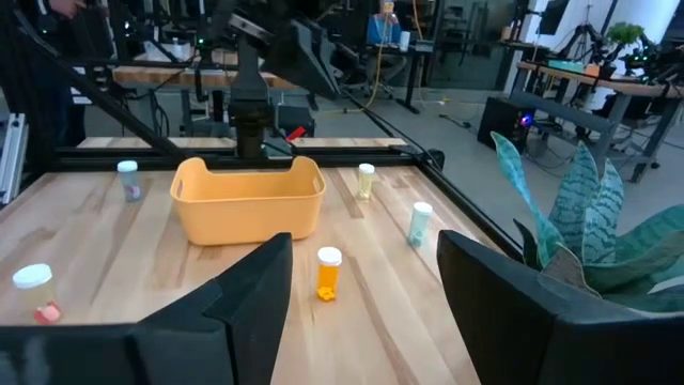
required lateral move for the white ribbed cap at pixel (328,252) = left
